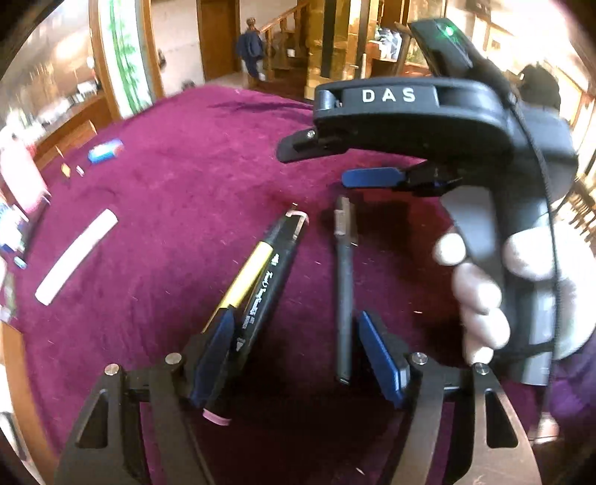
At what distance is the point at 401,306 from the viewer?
0.435 ft

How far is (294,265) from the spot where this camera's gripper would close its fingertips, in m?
0.033

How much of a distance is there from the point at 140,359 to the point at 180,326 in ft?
0.124

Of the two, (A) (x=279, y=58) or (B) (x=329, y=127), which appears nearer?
(B) (x=329, y=127)

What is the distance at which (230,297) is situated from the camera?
4.79 inches

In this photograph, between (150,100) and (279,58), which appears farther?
(279,58)

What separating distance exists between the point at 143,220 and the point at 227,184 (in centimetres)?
8.8

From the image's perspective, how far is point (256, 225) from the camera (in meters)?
0.173

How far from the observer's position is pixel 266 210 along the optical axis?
7.21 inches

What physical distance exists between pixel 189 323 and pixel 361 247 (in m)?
0.127

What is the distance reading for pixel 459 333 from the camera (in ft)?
0.387

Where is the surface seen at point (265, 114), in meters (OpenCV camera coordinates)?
(-0.050, -0.217, 0.315)

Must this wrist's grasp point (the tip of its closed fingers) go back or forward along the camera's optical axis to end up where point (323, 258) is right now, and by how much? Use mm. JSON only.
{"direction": "forward", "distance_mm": 25}

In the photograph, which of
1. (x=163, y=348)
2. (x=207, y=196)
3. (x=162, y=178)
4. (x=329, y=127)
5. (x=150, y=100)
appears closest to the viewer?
(x=329, y=127)

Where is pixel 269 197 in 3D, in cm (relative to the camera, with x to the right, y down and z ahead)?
(-2.3, -4.6, 19.2)

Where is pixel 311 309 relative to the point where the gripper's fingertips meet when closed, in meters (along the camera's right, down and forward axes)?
(0.009, 0.000, 0.003)

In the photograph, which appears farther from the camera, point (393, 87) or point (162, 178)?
point (162, 178)

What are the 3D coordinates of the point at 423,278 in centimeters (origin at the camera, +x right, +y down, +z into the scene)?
(9.0, 1.9, 14.4)

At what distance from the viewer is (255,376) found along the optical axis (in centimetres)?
10.9

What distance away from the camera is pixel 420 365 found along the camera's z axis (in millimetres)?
65

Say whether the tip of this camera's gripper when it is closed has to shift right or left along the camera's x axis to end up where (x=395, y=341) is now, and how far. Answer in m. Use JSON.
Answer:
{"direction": "right", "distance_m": 0.041}

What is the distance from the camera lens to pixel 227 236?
0.547 ft

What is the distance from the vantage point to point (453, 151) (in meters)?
0.082

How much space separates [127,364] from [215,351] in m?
0.087

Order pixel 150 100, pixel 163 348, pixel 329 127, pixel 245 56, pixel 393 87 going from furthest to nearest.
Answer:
1. pixel 245 56
2. pixel 150 100
3. pixel 163 348
4. pixel 329 127
5. pixel 393 87

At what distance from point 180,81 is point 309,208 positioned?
462.7 centimetres

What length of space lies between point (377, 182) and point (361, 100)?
0.384 ft
